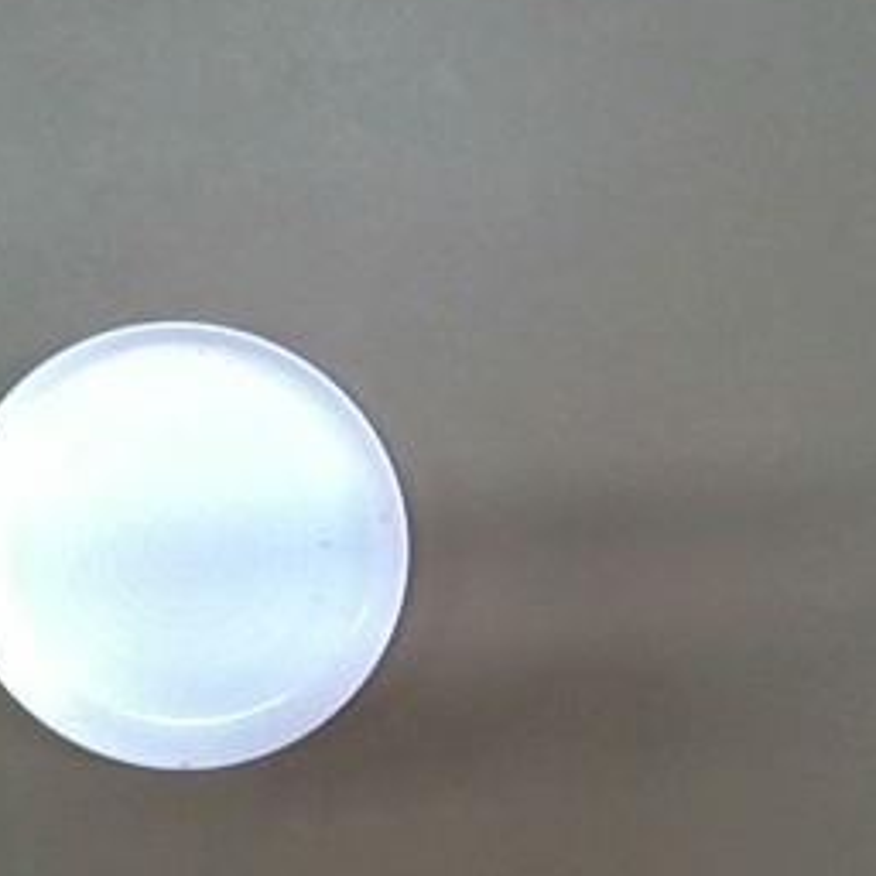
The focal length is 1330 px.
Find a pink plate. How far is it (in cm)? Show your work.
Pixel: (176, 549)
Edge pixels: (181, 323), (181, 768)
Span in pixels = 768 - 323 = 445 px
Physical span ≈ 18.4 cm
Depth = focal length · physical span / span in pixels = 1330 · 18.4 / 445 = 55.0 cm
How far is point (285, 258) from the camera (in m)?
0.534
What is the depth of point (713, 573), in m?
0.558
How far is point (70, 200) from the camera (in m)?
0.529
